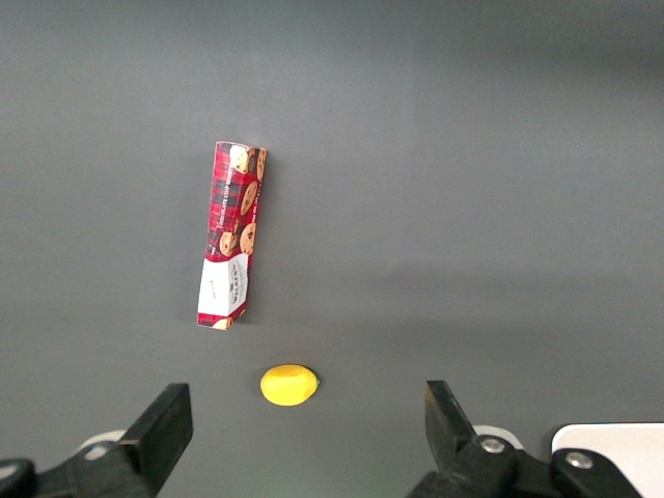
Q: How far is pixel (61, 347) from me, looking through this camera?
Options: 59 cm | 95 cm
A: 59 cm
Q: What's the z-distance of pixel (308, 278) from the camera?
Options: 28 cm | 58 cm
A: 58 cm
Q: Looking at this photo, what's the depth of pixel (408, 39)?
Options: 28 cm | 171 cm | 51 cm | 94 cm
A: 51 cm
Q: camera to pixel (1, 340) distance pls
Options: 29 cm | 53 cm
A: 53 cm
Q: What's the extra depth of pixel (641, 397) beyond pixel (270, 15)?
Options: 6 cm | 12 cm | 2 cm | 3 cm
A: 12 cm
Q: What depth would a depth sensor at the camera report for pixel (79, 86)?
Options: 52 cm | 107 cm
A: 52 cm
